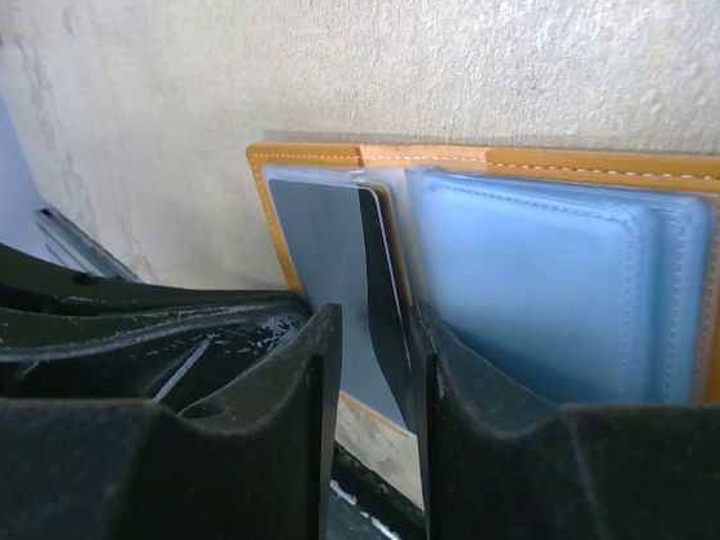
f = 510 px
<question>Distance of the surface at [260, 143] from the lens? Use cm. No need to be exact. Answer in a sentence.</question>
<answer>Relative to the camera, the surface at [260, 143] sits at a depth of 18 cm.</answer>
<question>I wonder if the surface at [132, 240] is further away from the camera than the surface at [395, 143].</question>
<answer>Yes.</answer>
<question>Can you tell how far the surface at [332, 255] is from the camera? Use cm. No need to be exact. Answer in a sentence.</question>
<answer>The camera depth at the surface at [332, 255] is 16 cm.</answer>
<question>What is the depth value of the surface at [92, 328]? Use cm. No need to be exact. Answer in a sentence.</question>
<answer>Measured from the camera, the surface at [92, 328] is 17 cm away.</answer>
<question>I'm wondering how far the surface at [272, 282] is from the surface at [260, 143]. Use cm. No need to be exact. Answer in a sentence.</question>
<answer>The distance of the surface at [260, 143] from the surface at [272, 282] is about 7 cm.</answer>
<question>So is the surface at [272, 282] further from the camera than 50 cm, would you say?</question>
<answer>No.</answer>
